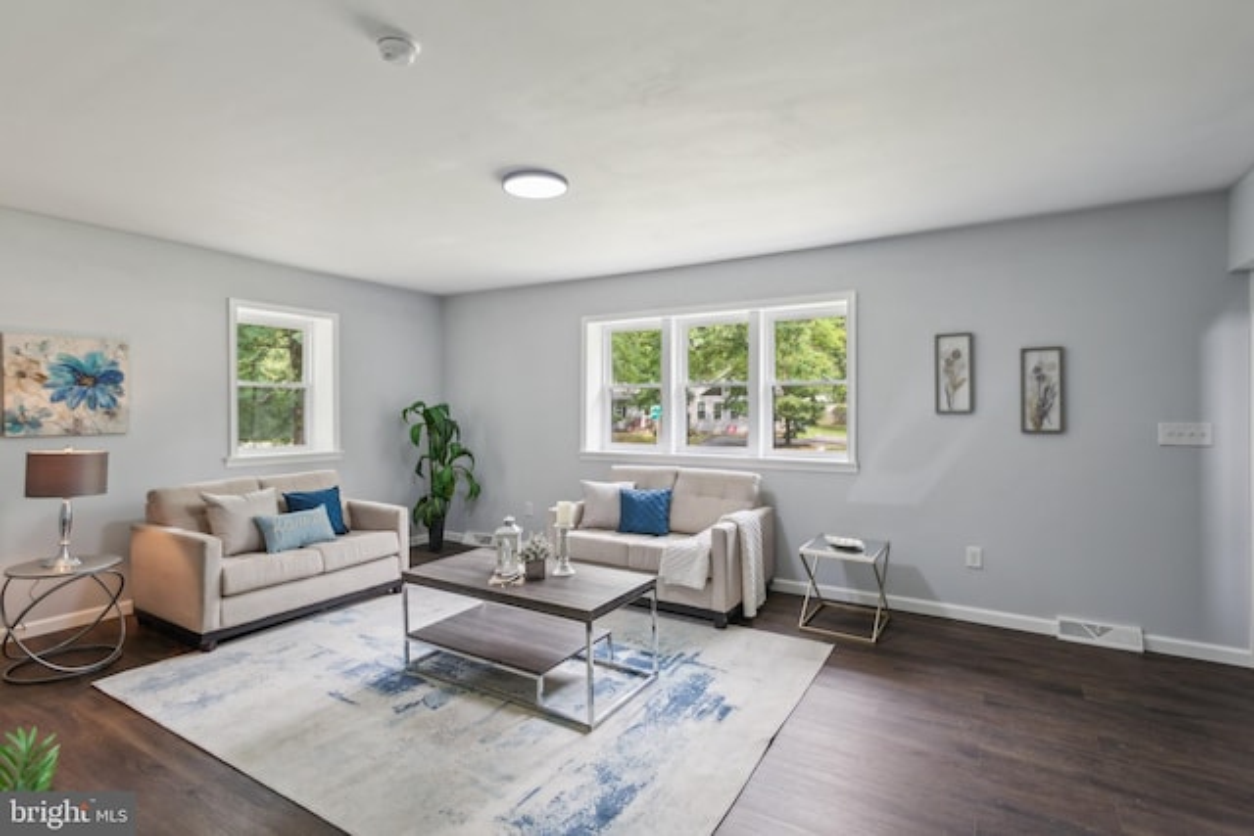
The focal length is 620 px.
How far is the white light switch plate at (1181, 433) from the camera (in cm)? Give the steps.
Opposite edges: (1156, 434), (1212, 434)
Real size ≈ 30.5 cm
Size in the image = 1212 - 1156 = 56 px
Depth = focal length · real size / size in the image = 620 · 30.5 / 56 = 337.7 cm
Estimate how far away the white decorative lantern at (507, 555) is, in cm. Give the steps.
Opposite edges: (509, 515), (507, 584)
Real size ≈ 35.6 cm
Size in the image = √((509 - 507)² + (584 - 515)²) = 69 px
Depth = focal length · real size / size in the image = 620 · 35.6 / 69 = 319.9 cm
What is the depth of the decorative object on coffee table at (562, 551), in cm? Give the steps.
Opposite edges: (567, 525), (562, 577)
Real size ≈ 27.6 cm
Size in the image = √((567 - 562)² + (577 - 525)²) = 52 px
Depth = focal length · real size / size in the image = 620 · 27.6 / 52 = 329.1 cm
